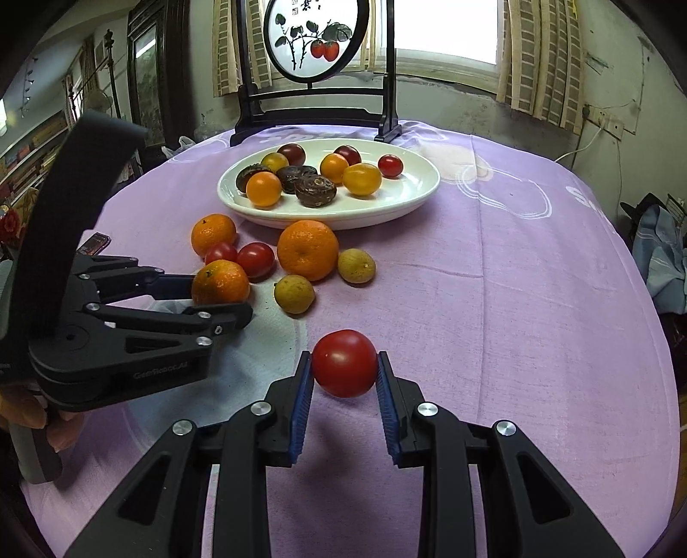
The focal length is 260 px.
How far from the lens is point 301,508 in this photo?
0.095 meters

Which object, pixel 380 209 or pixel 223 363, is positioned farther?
pixel 380 209

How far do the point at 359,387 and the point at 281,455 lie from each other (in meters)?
0.049

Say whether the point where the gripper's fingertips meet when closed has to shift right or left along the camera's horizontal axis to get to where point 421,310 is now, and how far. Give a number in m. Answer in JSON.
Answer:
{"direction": "right", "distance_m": 0.052}

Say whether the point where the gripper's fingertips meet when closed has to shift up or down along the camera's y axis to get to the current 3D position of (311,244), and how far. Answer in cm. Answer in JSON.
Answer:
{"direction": "up", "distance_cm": 6.9}

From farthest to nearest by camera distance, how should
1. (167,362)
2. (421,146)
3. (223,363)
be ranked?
(421,146), (223,363), (167,362)

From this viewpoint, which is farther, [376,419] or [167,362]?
[376,419]

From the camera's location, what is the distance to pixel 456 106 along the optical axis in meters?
0.784

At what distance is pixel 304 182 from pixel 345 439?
0.230m

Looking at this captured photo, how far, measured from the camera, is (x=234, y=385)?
0.142m

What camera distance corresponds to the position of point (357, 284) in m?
0.197

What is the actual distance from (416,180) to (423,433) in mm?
294

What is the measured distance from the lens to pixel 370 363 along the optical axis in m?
0.106

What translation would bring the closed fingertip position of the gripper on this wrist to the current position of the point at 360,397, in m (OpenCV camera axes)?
(0.007, 0.021, 0.008)

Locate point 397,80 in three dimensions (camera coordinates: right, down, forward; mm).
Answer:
(212, -852, 795)

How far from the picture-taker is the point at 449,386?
0.138 metres

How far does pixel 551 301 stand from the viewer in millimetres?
174

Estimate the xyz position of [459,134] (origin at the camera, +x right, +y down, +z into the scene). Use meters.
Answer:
(0.246, -0.341, 0.459)

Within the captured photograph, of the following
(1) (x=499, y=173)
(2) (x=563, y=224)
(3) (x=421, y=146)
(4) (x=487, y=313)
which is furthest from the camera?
(3) (x=421, y=146)

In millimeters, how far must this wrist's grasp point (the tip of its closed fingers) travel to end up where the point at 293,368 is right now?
40

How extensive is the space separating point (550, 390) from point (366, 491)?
0.426 ft

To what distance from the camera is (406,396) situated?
84 millimetres

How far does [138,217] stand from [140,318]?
1.061ft

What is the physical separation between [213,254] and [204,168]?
31.3cm

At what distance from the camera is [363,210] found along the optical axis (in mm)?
194

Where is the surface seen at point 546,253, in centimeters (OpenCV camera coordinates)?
(20.8, -4.0, 21.2)

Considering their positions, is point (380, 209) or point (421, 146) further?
point (421, 146)
